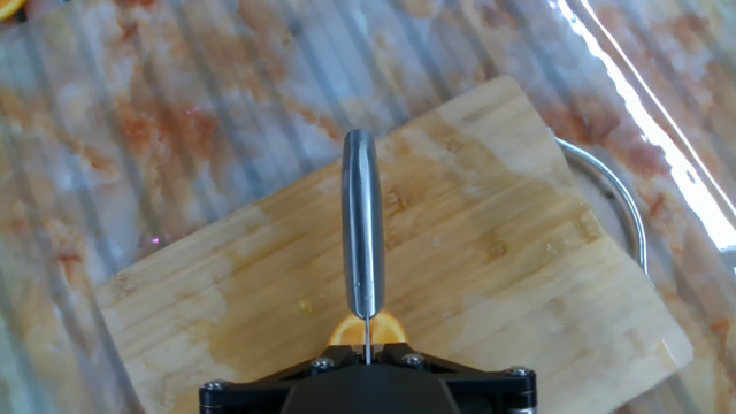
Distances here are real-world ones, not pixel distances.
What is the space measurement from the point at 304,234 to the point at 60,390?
20.4 cm

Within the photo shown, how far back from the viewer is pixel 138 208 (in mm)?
392

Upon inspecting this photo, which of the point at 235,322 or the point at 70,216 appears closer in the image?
the point at 235,322

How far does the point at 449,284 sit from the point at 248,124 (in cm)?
19.5

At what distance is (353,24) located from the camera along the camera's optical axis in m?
0.417

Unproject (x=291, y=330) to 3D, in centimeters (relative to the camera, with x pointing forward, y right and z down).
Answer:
(35.2, -5.5, 7.9)

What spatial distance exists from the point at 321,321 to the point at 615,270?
0.201m

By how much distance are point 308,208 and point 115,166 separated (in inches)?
6.22

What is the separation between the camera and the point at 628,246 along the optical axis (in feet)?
1.217

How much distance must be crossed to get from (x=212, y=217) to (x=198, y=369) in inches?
4.28

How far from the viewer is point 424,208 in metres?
0.366

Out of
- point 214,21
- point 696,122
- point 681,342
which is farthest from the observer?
point 214,21

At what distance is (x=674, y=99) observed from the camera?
0.393 metres

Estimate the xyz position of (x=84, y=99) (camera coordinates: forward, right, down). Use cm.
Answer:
(41.3, -22.8, -9.1)

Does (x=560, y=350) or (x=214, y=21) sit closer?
(x=560, y=350)

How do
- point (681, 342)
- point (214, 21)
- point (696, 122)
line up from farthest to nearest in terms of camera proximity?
1. point (214, 21)
2. point (696, 122)
3. point (681, 342)

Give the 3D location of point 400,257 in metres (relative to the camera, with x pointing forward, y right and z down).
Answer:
(0.359, 0.019, 0.029)

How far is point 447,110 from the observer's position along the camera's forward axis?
381mm

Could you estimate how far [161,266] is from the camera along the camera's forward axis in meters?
0.365

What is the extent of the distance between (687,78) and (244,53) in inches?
13.50

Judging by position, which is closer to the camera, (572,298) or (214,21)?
(572,298)

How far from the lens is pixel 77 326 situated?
37.5cm

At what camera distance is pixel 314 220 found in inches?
14.46
